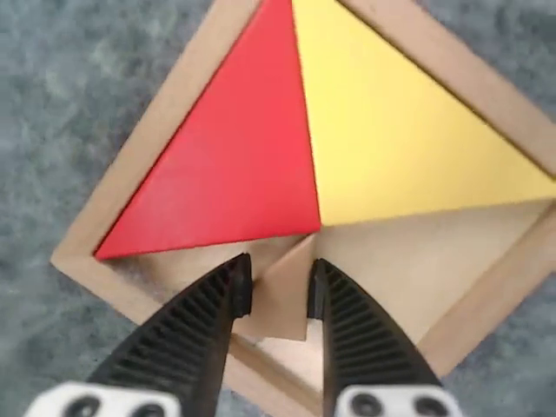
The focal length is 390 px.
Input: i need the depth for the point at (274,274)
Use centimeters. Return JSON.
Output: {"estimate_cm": 11.9}
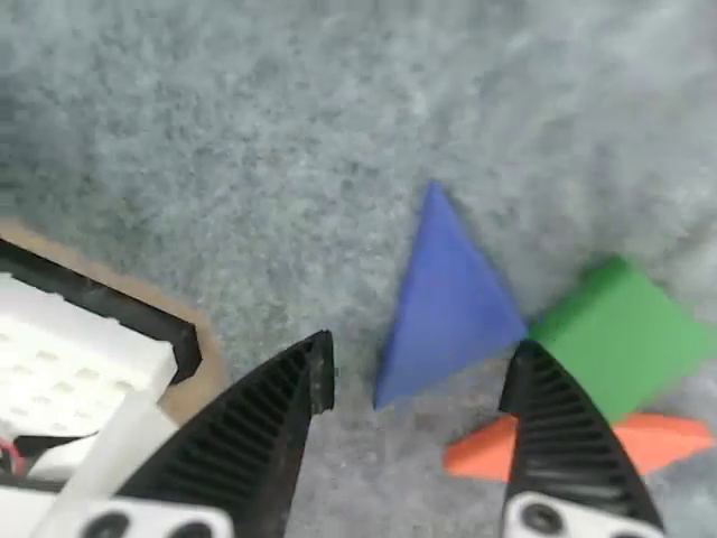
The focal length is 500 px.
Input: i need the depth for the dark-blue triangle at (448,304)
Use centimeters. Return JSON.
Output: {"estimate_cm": 13.1}
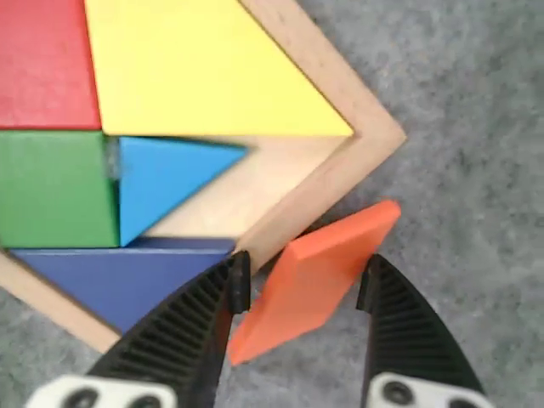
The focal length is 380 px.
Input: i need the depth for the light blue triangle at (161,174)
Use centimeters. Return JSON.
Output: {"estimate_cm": 11.1}
